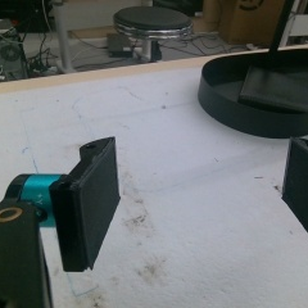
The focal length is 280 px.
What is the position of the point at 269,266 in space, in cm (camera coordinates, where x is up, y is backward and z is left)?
(-7.2, -17.3, -7.4)

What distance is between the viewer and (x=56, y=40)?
6.209 ft

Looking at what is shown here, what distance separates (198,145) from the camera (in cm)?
26.9

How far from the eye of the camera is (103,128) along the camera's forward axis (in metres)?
0.285

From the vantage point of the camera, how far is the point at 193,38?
100.78 inches

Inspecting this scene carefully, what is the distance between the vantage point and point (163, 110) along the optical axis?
1.042ft

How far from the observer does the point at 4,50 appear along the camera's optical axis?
1.369 m

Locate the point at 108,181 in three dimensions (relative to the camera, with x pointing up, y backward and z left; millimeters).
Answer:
(-9, -97, 15)

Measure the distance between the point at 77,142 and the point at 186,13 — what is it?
8.969ft

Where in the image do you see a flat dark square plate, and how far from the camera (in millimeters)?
[283,90], 335 millimeters

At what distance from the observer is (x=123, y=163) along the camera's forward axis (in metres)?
0.246

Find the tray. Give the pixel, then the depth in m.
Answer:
(226, 104), 0.285 m

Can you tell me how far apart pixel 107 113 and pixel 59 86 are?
0.087 metres

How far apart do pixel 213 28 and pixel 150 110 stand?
8.804 feet

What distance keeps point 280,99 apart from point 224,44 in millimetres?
2417

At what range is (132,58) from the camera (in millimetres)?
2096

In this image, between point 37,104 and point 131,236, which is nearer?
point 131,236

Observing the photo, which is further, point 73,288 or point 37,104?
point 37,104

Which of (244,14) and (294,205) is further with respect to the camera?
(244,14)
